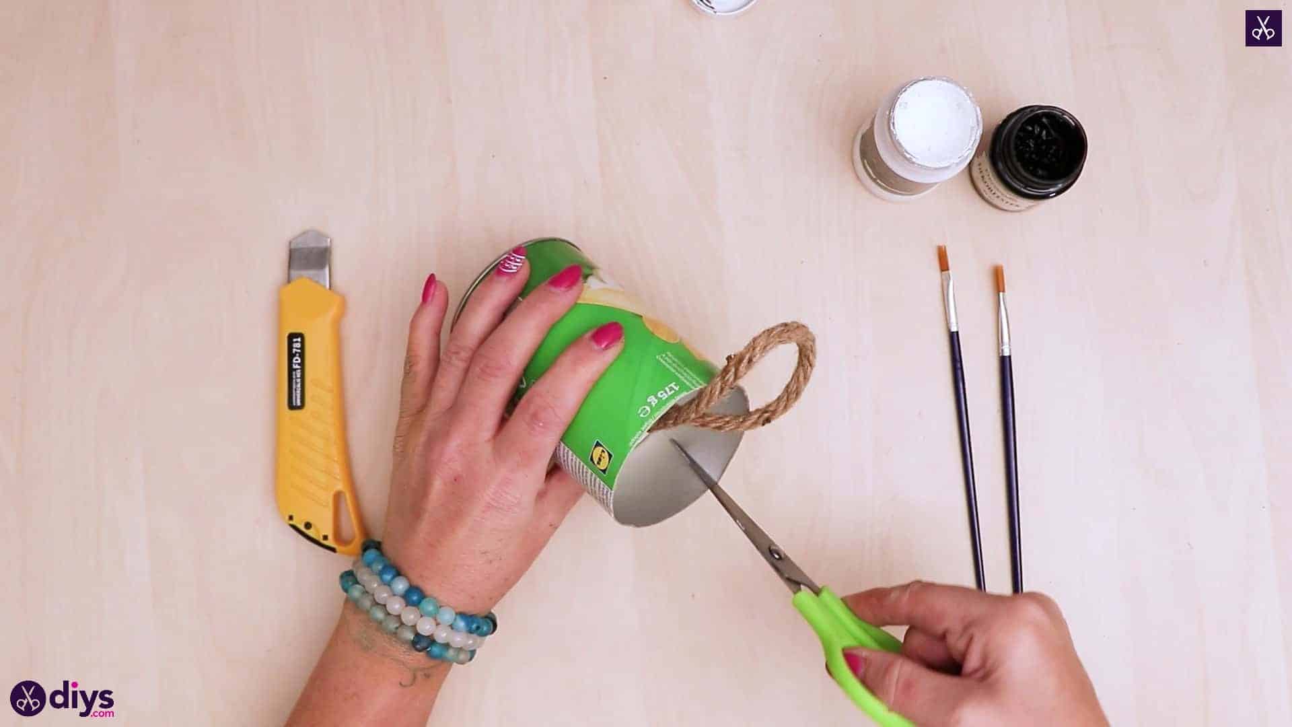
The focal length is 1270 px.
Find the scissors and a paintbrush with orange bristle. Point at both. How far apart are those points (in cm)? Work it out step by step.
Scissors: at (814, 608), depth ~ 55.1 cm
Paintbrush with orange bristle: at (961, 412), depth ~ 65.3 cm
Offset in the image plane ~ 12.1 cm
Depth offset = 65.3 - 55.1 = 10.2 cm
Total distance = sqrt(offset in the image plane**2 + depth offset**2) = sqrt(12.1**2 + 10.2**2) = 15.8 cm
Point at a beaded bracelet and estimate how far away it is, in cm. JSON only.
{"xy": [412, 610], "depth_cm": 59.6}
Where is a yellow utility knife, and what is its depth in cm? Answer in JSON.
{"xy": [314, 404], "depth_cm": 64.7}
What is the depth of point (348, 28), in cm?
67.0
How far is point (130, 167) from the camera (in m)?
0.663
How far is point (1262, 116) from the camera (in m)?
0.682
